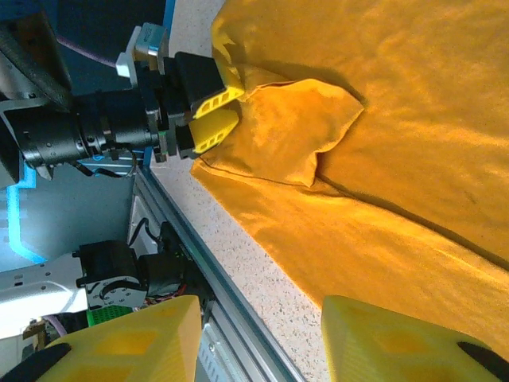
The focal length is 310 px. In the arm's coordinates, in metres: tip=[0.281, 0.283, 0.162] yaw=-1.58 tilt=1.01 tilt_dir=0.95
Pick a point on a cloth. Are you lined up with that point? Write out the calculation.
Cloth: pixel (361, 166)
Spot straight below the gripper: (458, 257)
Error right in the image ≈ -0.065 m
Error up in the image ≈ 0.061 m
Image right, in the arm's axes = (cos(yaw), sin(yaw)) = (cos(-1.58), sin(-1.58)) = (-0.009, -1.000)
Image up, in the arm's axes = (-sin(yaw), cos(yaw)) = (1.000, -0.009)
Move = error right × image right + error up × image up = -0.065 × (-0.009, -1.000) + 0.061 × (1.000, -0.009) = (0.062, 0.064) m
Goal = tip + move = (0.281, 0.283) + (0.062, 0.064) = (0.343, 0.347) m
Distance to move = √(0.062² + 0.064²) = 0.089 m
Lined up (within 0.02 m)? 0.089 ≥ 0.02, so no
